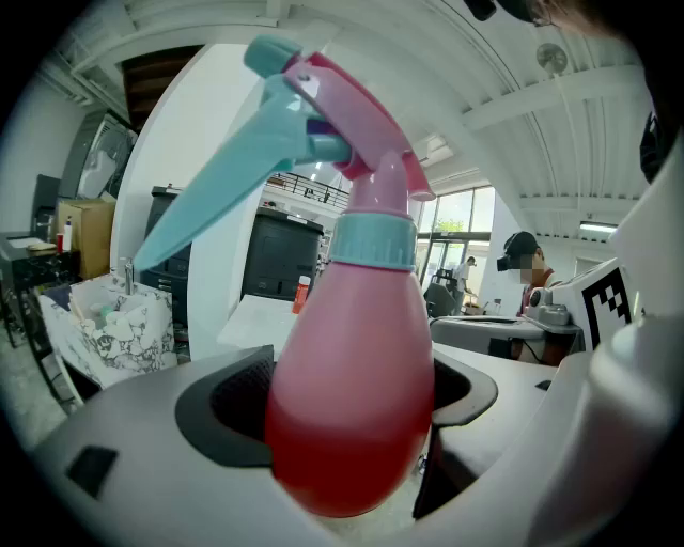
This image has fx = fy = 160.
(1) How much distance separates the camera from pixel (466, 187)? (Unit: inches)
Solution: roughly 172.0 in
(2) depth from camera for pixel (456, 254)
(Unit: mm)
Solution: roughly 4837 mm
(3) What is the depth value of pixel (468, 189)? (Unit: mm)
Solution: roughly 4428 mm
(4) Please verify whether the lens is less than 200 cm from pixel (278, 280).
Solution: yes
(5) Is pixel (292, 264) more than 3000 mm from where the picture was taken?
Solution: no
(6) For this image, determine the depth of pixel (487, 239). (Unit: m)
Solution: roughly 3.836 m
